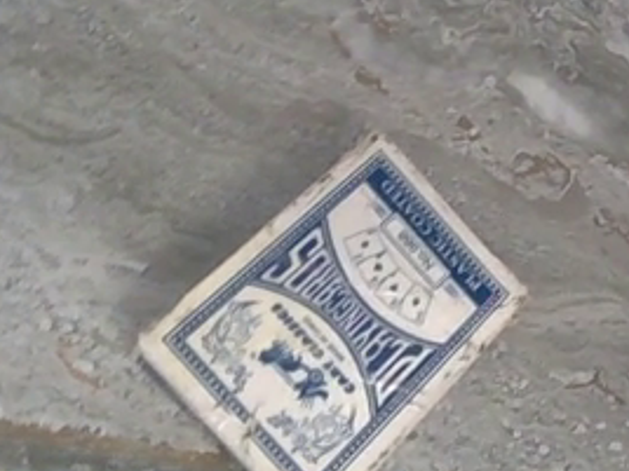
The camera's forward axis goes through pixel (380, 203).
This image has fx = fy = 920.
> Determine the 3D coordinates of the blue-and-white card in the camera frame, defined as x right, y down, z forward, and express them in cm.
(-1.1, 3.2, 24.2)
